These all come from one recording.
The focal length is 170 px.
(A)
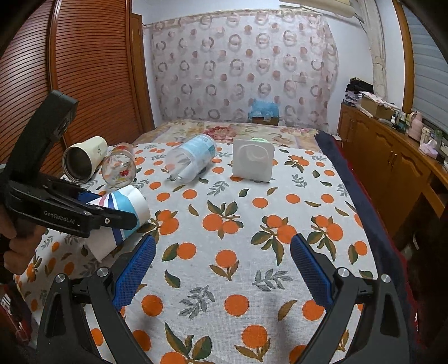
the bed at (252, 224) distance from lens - 20.0 centimetres.
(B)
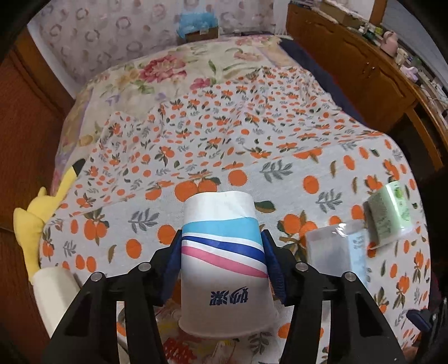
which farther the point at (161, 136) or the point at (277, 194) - The point at (161, 136).
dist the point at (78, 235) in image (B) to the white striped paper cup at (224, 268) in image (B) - 21.2 centimetres.
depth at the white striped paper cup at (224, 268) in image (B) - 8.4 centimetres.
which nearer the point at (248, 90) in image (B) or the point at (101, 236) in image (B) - The point at (101, 236) in image (B).
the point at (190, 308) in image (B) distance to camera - 7.8 centimetres.
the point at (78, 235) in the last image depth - 16.4 centimetres.
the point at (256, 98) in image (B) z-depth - 54.5 centimetres.
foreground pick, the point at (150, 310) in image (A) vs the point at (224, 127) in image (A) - The point at (150, 310) in image (A).
